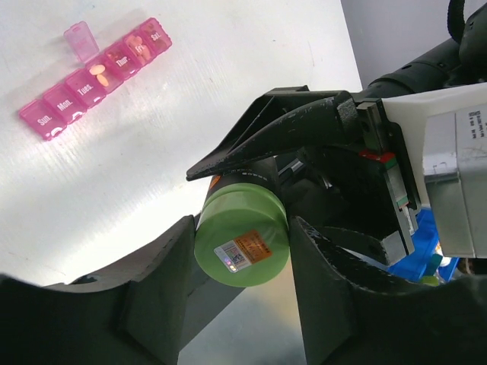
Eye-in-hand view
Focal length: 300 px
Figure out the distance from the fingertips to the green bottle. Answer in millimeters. 11 mm
